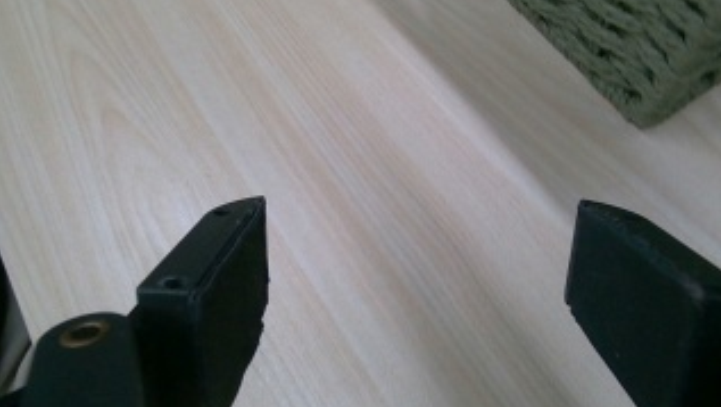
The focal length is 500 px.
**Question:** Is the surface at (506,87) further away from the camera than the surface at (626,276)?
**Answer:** Yes.

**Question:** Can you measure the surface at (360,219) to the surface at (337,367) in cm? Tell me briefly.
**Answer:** Straight line: 5.4 centimeters.

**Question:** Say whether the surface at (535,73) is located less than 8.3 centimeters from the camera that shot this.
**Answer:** No.

